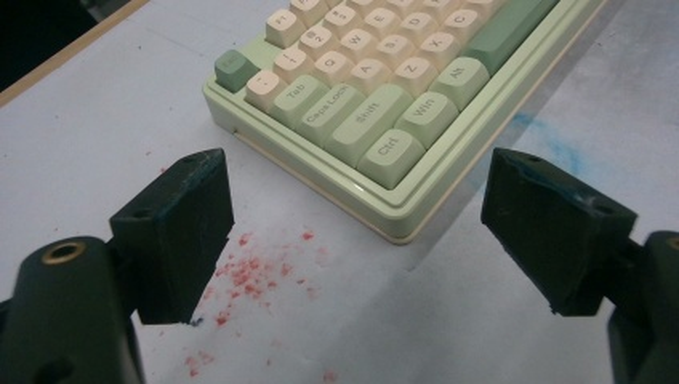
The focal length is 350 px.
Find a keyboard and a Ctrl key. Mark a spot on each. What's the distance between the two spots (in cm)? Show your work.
Keyboard: at (375, 88), depth ~ 15.8 cm
Ctrl key: at (393, 156), depth ~ 13.2 cm
Gap in the image plane ~ 3.4 cm
Depth gap = 15.8 - 13.2 = 2.6 cm
Distance = sqrt(gap in the image plane**2 + depth gap**2) = sqrt(3.4**2 + 2.6**2) = 4.3 cm
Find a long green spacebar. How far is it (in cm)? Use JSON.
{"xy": [498, 39], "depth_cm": 15.1}
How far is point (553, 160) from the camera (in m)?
0.145
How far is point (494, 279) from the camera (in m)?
0.126
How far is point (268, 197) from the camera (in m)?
0.175
